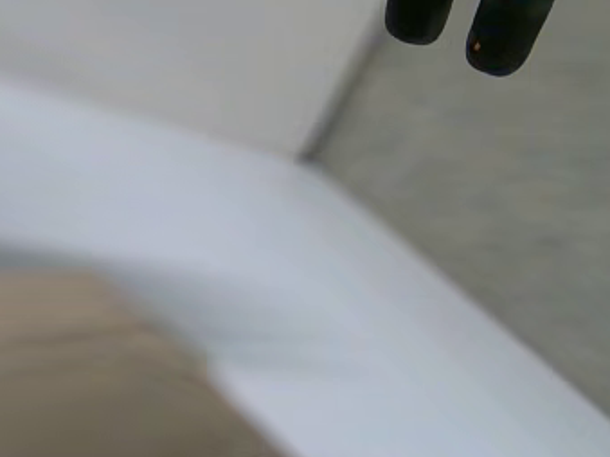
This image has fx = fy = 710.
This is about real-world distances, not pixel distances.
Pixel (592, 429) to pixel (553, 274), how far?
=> roughly 176 mm
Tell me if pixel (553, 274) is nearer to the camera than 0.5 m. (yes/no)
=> no
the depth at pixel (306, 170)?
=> roughly 937 mm
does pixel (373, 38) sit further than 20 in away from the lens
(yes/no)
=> yes
